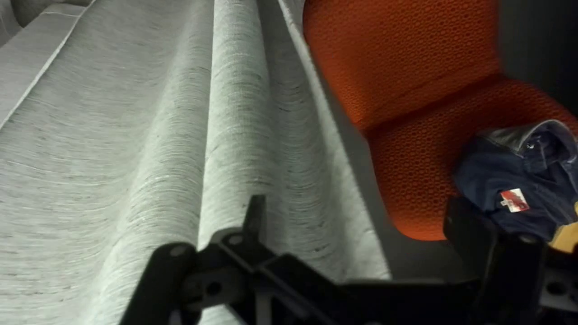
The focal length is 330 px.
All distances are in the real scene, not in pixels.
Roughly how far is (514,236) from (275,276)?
8.8cm

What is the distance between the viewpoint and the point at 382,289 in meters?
0.09

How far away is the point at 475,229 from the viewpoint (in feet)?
0.43

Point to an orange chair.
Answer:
(428, 118)

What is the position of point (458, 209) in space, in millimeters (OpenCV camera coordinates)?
(75, 21, 147)

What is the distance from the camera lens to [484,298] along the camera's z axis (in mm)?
79

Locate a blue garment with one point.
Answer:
[496,171]

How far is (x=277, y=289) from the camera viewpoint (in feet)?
0.28

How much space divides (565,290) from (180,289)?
125 millimetres

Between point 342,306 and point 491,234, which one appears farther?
point 491,234

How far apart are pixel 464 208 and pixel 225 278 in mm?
104

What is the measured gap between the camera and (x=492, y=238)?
0.404ft

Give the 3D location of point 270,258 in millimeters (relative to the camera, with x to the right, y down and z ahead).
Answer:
(-6, 29, 100)

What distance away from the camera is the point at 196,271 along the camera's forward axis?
0.352 ft

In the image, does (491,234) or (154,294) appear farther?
(491,234)

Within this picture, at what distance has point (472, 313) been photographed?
75 mm

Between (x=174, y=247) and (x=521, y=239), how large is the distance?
0.386 feet

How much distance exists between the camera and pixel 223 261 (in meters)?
0.11
